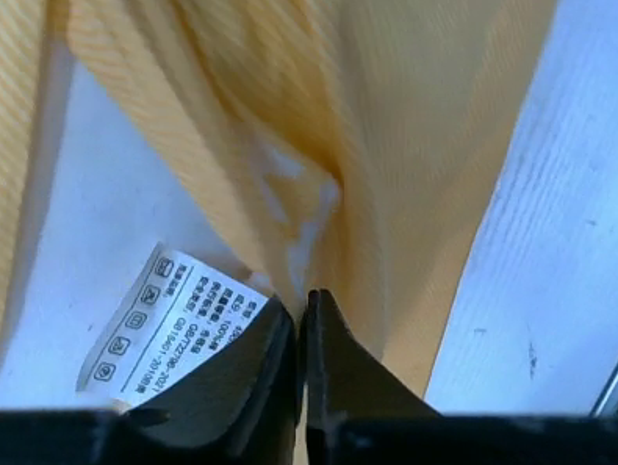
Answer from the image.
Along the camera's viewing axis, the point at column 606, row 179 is 27.1 cm out.
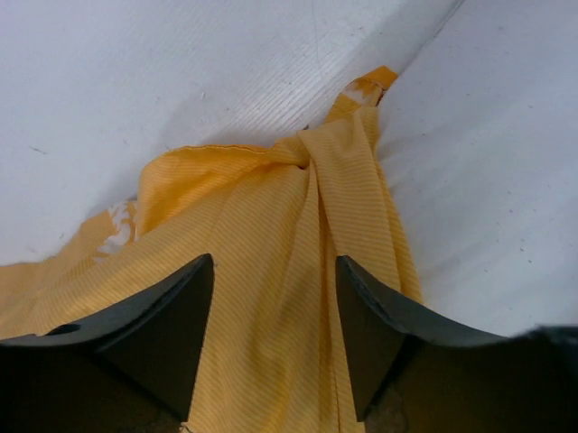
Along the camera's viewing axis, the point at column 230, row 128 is 30.3 cm out.
